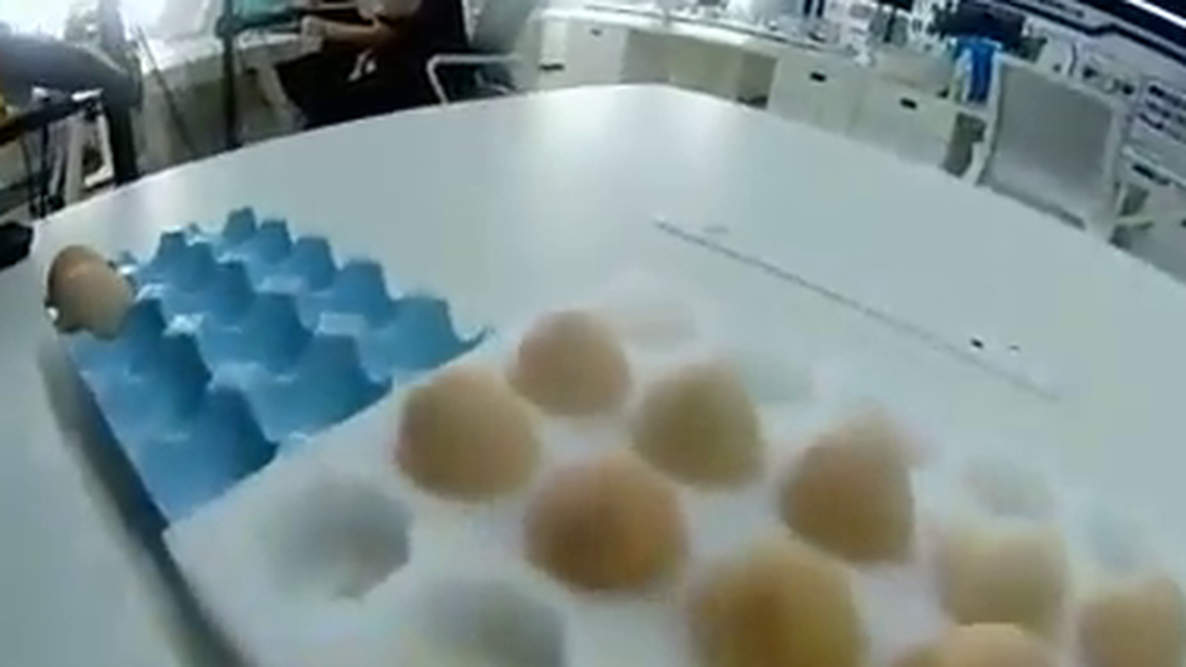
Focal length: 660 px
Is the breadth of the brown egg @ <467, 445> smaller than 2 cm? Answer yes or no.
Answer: No.
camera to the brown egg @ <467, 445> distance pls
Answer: Its depth is about 18 cm.
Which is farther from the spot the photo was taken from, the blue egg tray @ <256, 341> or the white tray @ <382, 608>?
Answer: It's the blue egg tray.
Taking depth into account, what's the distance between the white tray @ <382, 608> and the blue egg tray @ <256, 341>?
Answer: It comes to 15 cm.
